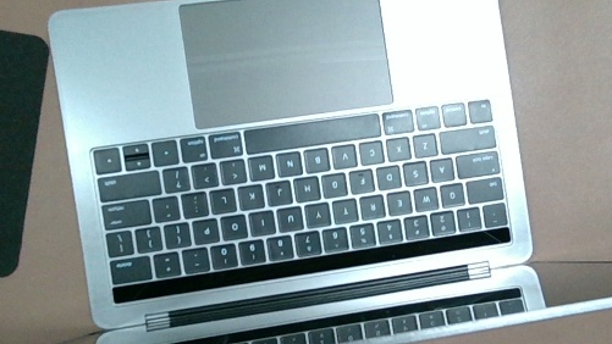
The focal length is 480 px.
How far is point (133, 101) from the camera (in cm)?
30.9
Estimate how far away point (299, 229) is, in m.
0.318
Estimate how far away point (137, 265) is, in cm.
31.0
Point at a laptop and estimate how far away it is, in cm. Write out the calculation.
Pixel: (296, 167)
Edges: (76, 201), (515, 135)
Apparent size = sqrt((515 - 76)^2 + (201 - 135)^2) = 444 px
Physical size ≈ 29.9 cm
Distance = focal length * physical size / apparent size = 480 * 29.9 / 444 = 32.3 cm
